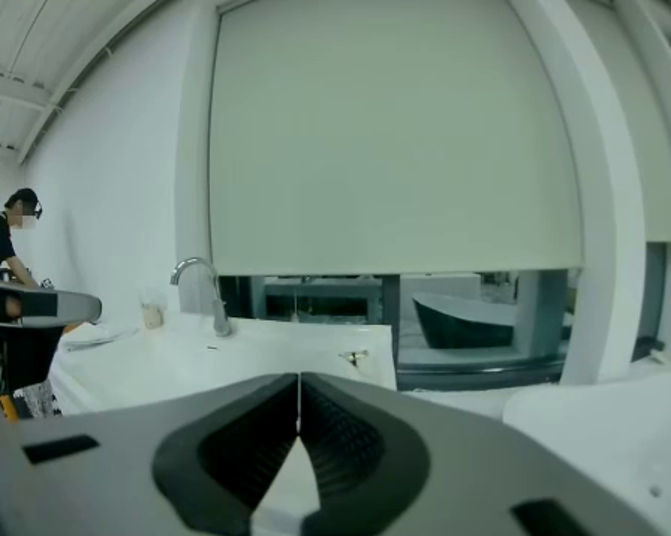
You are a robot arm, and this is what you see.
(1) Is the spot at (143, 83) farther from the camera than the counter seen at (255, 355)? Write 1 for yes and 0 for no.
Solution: 1
